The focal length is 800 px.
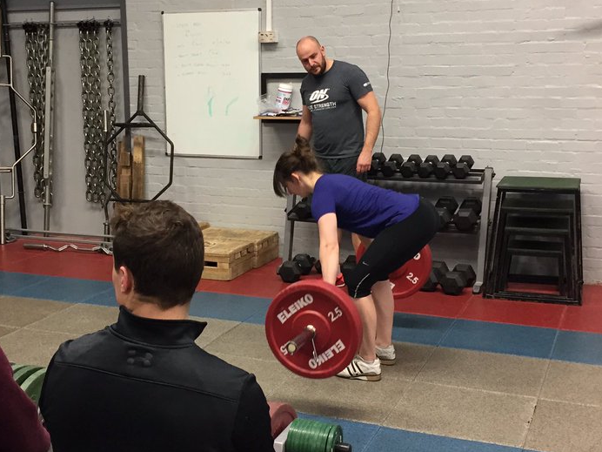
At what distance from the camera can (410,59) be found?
5.47 metres

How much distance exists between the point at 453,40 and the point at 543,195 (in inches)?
46.4

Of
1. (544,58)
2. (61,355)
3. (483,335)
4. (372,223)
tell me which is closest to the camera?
(61,355)

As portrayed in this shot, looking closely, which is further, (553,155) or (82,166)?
(82,166)

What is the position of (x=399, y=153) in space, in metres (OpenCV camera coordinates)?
(0.68, -0.50, 5.58)

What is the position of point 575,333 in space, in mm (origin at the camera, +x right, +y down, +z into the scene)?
(1474, 582, 4380)

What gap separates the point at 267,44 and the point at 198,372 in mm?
4739

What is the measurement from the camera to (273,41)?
576 cm

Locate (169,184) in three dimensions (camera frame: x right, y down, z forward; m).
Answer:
(-1.00, -0.32, 5.97)

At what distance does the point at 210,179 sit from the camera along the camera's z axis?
6202 mm

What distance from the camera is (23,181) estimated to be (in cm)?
684

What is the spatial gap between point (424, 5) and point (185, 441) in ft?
15.0

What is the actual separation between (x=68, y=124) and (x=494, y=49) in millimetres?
3536

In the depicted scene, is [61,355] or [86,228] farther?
[86,228]

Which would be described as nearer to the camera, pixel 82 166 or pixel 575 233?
pixel 575 233

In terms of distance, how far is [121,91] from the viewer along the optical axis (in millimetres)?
6416

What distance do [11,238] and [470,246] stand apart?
3.92 meters

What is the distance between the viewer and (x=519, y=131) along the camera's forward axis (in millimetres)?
5306

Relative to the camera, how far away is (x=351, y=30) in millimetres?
5582

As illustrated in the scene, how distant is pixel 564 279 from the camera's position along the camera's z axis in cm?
500

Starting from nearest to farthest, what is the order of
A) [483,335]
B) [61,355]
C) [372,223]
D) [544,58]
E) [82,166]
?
1. [61,355]
2. [372,223]
3. [483,335]
4. [544,58]
5. [82,166]

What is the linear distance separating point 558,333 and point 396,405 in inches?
53.4

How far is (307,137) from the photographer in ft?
17.3
